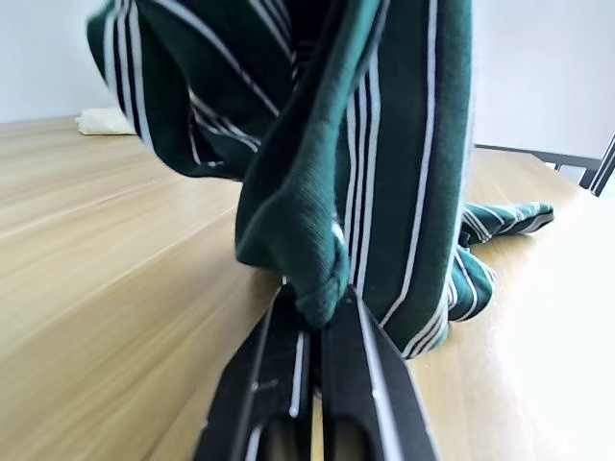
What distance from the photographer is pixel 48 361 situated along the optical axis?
5.29 inches

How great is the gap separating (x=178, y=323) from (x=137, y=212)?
161mm

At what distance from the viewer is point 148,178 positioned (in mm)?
354

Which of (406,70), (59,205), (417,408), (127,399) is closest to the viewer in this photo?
(417,408)

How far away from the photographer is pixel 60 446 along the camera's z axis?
10.5 centimetres

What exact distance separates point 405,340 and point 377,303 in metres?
0.018

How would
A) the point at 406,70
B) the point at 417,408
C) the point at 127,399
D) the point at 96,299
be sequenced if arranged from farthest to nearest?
the point at 96,299 > the point at 127,399 > the point at 406,70 > the point at 417,408

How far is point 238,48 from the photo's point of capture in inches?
3.22

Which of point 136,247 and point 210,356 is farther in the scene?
point 136,247

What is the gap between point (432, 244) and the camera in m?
0.098

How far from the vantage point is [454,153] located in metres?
0.090

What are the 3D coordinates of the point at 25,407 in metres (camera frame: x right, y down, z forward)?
(-0.117, 0.064, 0.115)

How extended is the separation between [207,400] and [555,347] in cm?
18.7

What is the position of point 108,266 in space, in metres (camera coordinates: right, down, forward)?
(-0.141, 0.011, 0.200)

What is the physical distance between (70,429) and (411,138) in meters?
0.163

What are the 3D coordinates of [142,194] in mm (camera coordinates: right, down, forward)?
(-182, -59, 312)

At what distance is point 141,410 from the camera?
0.390ft

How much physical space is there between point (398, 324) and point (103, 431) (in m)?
0.119

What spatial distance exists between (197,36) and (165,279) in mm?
152

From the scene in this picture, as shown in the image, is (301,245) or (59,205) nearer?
(301,245)

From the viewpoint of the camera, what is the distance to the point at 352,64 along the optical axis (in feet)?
0.221

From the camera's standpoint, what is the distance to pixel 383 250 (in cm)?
10.3
